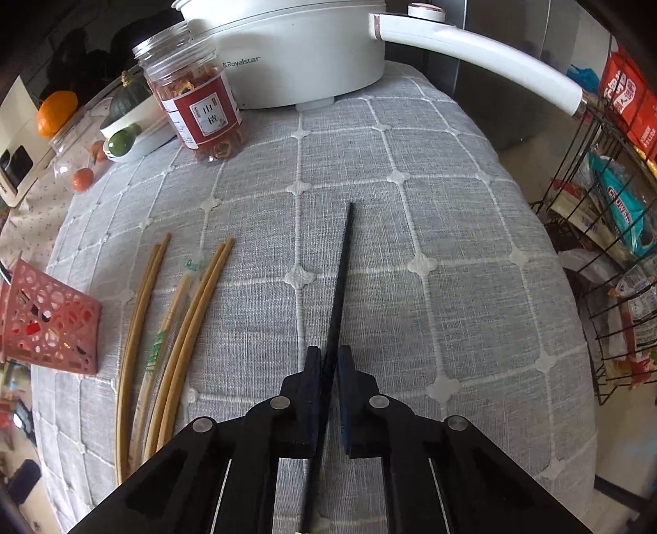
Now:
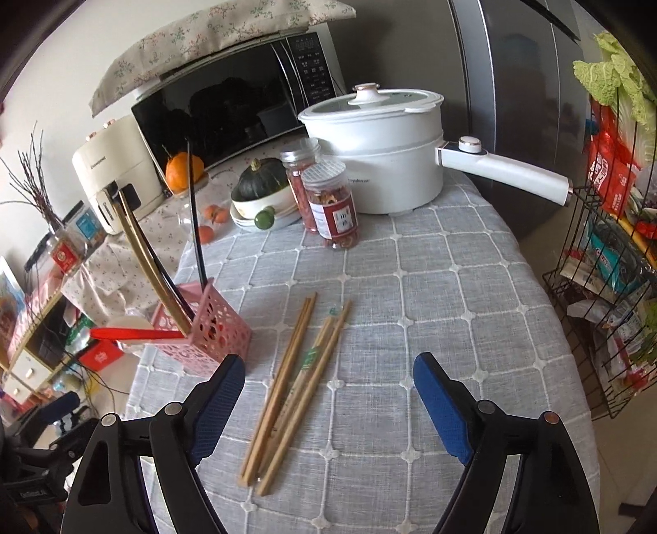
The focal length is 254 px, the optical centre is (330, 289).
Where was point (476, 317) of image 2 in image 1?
[438, 269]
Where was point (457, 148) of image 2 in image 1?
[405, 14]
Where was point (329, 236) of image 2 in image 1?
[194, 145]
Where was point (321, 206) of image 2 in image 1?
[173, 101]
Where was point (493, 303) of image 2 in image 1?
[468, 242]
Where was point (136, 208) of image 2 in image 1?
[28, 170]
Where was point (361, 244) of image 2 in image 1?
[246, 150]
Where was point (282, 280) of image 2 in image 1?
[137, 221]
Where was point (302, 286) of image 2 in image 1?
[156, 226]
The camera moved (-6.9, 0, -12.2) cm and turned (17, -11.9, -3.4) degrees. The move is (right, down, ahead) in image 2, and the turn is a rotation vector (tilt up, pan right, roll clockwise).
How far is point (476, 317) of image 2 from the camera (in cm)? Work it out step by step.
Match in image 1: (438, 269)
Lens distortion: too large to triangulate
Depth ≈ 23.8 cm
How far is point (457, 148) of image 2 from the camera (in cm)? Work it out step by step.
Match in image 1: (405, 14)
Lens distortion: too large to triangulate
Depth ≈ 28.5 cm
